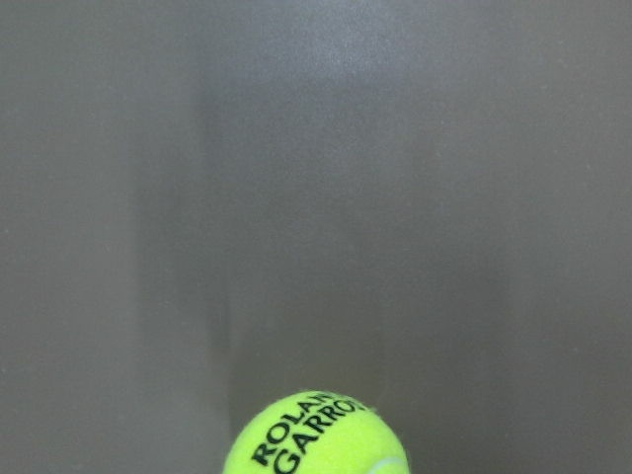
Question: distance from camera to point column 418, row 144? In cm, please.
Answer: The camera is 21.3 centimetres from point column 418, row 144.

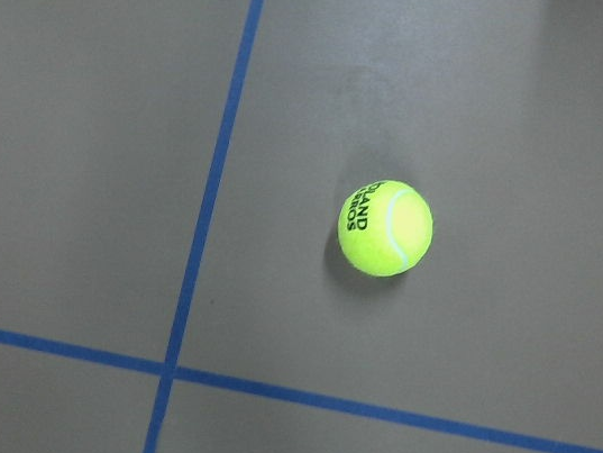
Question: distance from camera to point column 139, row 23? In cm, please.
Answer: The camera is 41.8 centimetres from point column 139, row 23.

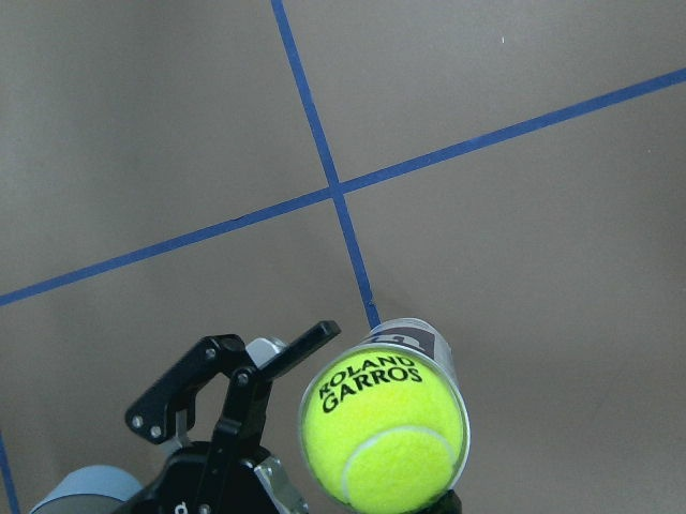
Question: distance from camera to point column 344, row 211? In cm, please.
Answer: The camera is 43.7 centimetres from point column 344, row 211.

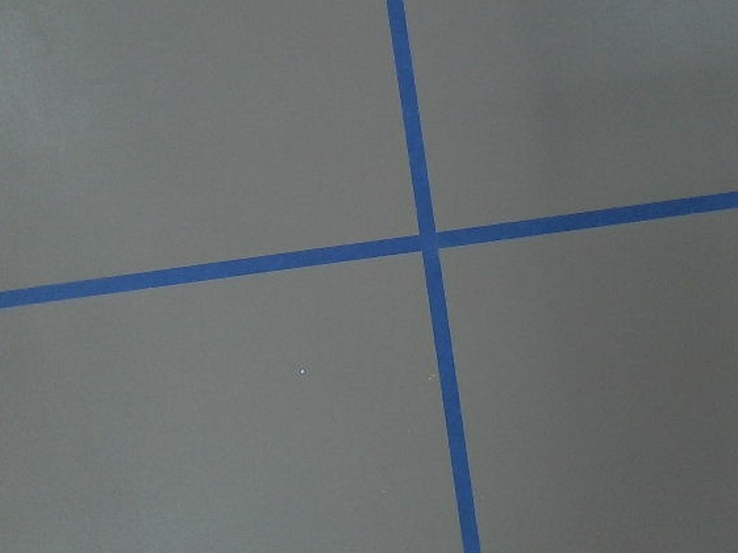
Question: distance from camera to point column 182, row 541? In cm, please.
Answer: The camera is 37.3 centimetres from point column 182, row 541.

